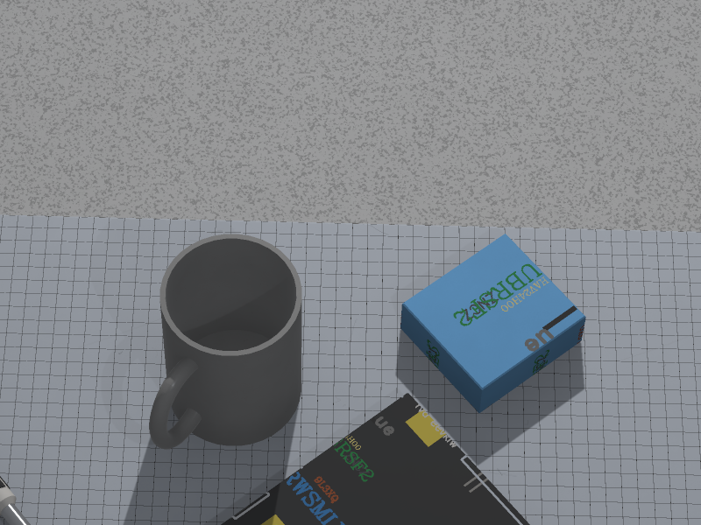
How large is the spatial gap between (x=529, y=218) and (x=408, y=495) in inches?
46.27

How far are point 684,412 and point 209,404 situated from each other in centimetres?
27.7

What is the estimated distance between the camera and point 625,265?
155.0 centimetres

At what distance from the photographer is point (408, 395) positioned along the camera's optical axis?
57.91 inches

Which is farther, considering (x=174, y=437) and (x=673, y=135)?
(x=673, y=135)

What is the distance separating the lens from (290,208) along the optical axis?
2592 millimetres

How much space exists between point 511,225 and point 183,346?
121.4cm

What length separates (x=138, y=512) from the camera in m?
1.459

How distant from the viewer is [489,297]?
1502mm

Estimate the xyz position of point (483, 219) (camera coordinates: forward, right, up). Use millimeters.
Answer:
(2590, 133, 43)

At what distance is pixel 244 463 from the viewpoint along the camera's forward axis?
147.7cm

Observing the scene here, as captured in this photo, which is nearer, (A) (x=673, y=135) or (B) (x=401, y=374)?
(B) (x=401, y=374)

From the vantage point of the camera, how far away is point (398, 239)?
61.29 inches

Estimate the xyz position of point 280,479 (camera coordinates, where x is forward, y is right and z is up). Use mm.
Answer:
(1472, -40, -123)

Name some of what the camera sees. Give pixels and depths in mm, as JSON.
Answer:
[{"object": "mug", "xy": [229, 315], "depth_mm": 1503}]

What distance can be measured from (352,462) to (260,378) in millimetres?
75

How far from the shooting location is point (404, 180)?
2.612m
